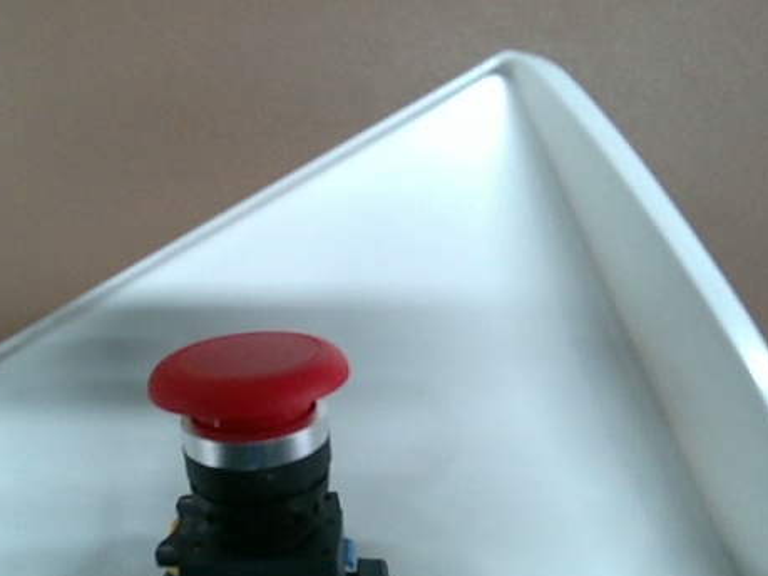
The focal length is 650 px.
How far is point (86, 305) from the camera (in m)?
0.233
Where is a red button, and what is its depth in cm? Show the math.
Position in the image: (248, 385)
Edge pixels: (149, 386), (337, 386)
Size in pixels = 337 - 149 = 188 px
Physical size ≈ 3.9 cm
Depth = focal length * physical size / size in pixels = 650 * 3.9 / 188 = 13.5 cm
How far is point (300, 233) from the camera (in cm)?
23.4
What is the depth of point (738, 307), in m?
0.218
